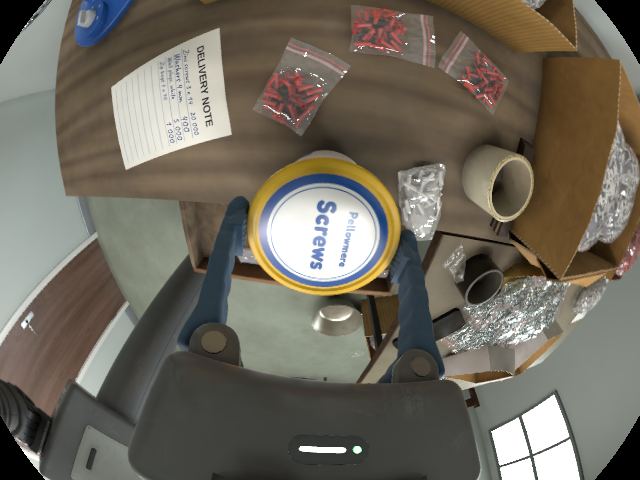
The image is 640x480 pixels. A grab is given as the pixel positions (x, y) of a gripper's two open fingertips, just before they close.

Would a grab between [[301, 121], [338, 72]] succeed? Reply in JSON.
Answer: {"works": false, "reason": "finger_hits_object"}

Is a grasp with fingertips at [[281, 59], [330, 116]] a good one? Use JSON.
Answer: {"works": true}

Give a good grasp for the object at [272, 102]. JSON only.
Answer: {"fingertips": [[261, 79], [320, 119]]}

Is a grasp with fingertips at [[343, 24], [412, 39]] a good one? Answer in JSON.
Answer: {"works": true}

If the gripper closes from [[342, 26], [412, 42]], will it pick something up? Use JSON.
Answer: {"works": true}

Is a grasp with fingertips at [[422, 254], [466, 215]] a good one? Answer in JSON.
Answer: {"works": false, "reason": "slips"}

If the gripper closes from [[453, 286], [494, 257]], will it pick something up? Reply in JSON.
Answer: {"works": true}

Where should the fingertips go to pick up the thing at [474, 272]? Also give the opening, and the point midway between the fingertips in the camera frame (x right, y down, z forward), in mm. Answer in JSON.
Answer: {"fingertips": [[453, 288], [493, 256]], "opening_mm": 90, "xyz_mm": [261, 56, 307]}

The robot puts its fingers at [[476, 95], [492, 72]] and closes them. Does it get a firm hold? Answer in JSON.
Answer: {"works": false, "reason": "too_narrow"}

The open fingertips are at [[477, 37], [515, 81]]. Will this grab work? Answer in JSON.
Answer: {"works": false, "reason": "misses"}

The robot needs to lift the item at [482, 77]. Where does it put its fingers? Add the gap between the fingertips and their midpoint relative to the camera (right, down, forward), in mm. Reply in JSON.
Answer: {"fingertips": [[461, 57], [500, 104]], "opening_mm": 83, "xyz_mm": [205, -200, 170]}

